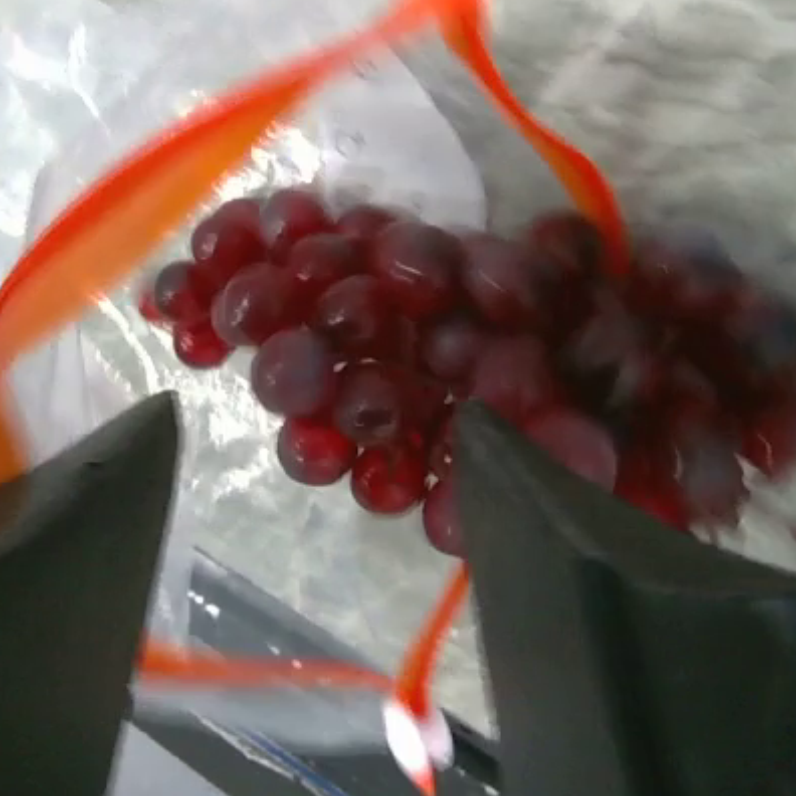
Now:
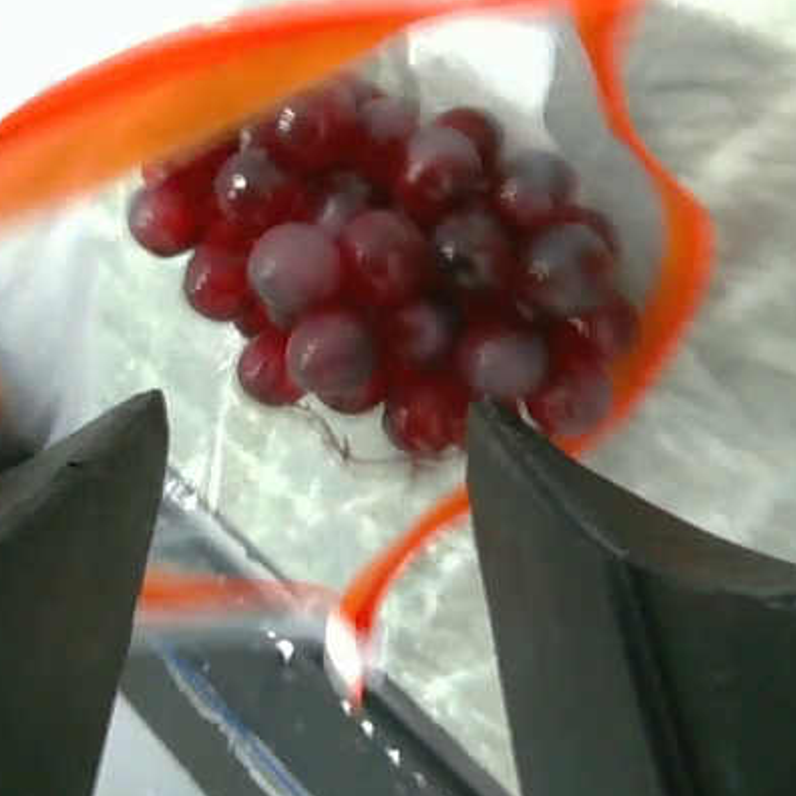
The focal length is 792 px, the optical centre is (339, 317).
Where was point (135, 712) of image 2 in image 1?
hidden
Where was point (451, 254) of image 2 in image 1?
moved
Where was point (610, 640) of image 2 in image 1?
on the gripper
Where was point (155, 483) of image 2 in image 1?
on the gripper
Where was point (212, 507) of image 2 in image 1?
hidden
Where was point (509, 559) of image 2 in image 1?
on the gripper
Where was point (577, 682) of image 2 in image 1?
on the gripper
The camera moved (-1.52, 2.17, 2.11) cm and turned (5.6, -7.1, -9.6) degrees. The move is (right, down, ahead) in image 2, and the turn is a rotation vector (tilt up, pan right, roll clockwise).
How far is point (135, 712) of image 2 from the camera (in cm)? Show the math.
Match in image 1: hidden, so can't triangulate
Estimated depth ≈ 40.5 cm
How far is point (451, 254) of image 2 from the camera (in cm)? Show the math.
Match in image 1: it moved, so can't triangulate
Estimated depth ≈ 18.4 cm
